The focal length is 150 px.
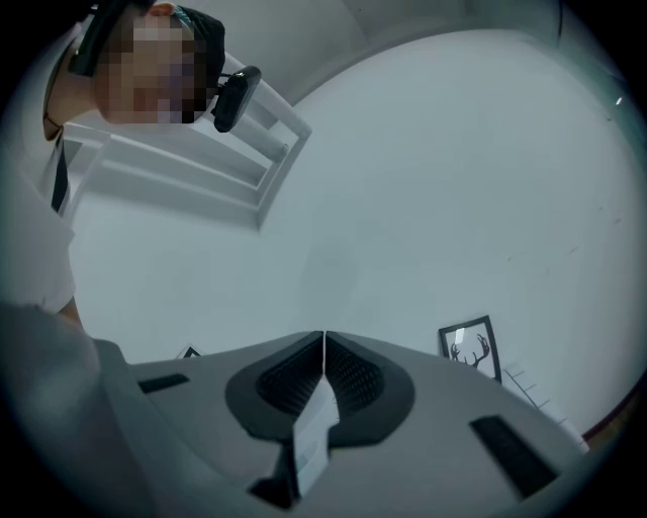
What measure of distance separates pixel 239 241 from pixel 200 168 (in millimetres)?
495

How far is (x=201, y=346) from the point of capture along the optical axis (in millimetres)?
440

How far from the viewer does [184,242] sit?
0.520 m

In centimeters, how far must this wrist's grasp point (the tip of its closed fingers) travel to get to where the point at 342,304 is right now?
43.3

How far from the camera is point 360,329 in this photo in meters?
0.468

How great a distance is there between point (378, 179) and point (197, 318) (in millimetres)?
864

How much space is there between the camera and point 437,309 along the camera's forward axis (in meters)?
0.348

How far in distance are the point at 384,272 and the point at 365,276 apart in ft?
0.211

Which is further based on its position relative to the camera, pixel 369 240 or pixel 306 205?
pixel 306 205

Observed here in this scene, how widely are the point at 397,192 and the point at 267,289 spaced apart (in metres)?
0.723

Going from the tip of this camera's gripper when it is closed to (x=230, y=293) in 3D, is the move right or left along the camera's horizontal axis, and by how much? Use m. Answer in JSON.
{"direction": "left", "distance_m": 0.424}

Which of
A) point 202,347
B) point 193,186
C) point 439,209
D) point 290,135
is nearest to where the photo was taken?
point 439,209

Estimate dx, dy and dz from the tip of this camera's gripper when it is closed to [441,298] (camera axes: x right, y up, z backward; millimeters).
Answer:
(324, -62, -240)

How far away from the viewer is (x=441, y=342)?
1.059 feet

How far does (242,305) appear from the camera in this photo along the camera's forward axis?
2.154ft

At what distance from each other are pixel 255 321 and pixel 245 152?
3.288ft

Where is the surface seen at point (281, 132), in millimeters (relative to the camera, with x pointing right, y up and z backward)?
(-323, 945, -950)

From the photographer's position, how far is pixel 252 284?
0.744m

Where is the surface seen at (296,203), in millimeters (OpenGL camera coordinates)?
(-134, 258, -720)

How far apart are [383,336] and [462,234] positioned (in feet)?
1.227

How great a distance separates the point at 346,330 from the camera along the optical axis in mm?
492

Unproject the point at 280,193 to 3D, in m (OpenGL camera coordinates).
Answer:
(-0.246, 0.354, -0.809)

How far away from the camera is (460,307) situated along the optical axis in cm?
31.1

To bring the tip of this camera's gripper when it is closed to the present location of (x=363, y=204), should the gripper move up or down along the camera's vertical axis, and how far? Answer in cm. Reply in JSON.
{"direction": "up", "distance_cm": 23.8}

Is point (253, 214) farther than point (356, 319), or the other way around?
point (253, 214)

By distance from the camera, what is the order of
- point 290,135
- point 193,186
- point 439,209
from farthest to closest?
point 290,135
point 193,186
point 439,209
